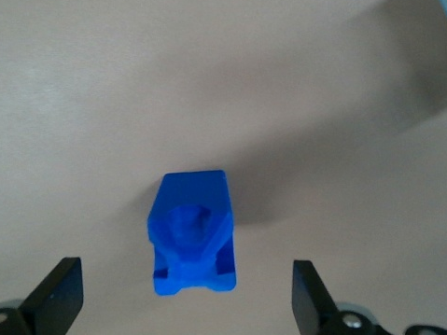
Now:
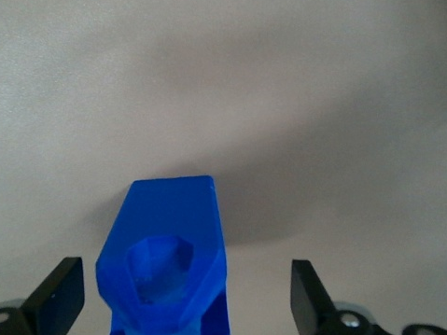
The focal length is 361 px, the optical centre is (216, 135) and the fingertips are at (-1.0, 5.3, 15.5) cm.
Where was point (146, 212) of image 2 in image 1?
[177, 192]
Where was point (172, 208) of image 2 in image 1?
[195, 190]
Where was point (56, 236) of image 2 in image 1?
[105, 216]
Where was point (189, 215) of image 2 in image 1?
[208, 194]
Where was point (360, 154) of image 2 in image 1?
[338, 154]
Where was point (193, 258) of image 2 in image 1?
[210, 217]
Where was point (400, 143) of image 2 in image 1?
[369, 145]
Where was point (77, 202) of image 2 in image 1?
[123, 189]
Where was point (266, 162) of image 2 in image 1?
[265, 160]
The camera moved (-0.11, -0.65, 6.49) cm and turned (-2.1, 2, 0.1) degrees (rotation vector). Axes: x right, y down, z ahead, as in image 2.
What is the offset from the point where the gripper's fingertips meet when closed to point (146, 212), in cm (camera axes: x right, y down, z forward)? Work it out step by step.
Match in image 1: (177, 192)
Lens distortion: small
Without the rotation = (177, 192) rotated by (2.1, -2, -0.1) degrees = (165, 179)
Disparity in y = 179 − 212 = -33 px
Pixels from centre = 179 − 135 = 44 px
Depth = (focal length × move down − pixels from centre × move ahead) / disparity = (361 × (-0.65) − 44 × 6.49) / (-33) = (-234.65 − 285.56) / (-33) = -520.21 / (-33) = 15.8 cm
Right of the camera = (x − centre x) × depth / focal length = (146 − 216) × 15.8 / 361 = -3.1 cm
Down from the camera = (y − centre y) × depth / focal length = (212 − 135) × 15.8 / 361 = 3.4 cm
Offset = (right, down, depth) − fingertips = (-3.1, 3.4, 15.8) − (-1.0, 5.3, 15.5) = (-2.1, -1.9, 0.3) cm
Between the fingers? no
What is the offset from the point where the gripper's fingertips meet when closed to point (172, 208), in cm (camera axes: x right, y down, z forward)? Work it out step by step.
Match in image 1: (195, 190)
Lens distortion: small
Without the rotation = (195, 190) rotated by (2.1, -2, -0.1) degrees = (183, 177)
Disparity in y = 177 − 208 = -31 px
Pixels from centre = 177 − 135 = 42 px
Depth = (focal length × move down − pixels from centre × move ahead) / disparity = (361 × (-0.65) − 42 × 6.49) / (-31) = (-234.65 − 272.58) / (-31) = -507.23 / (-31) = 16.4 cm
Right of the camera = (x − centre x) × depth / focal length = (172 − 216) × 16.4 / 361 = -2.0 cm
Down from the camera = (y − centre y) × depth / focal length = (208 − 135) × 16.4 / 361 = 3.3 cm
Offset = (right, down, depth) − fingertips = (-2.0, 3.3, 16.4) − (-1.0, 5.3, 15.5) = (-1.0, -2.0, 0.9) cm
Between the fingers? no
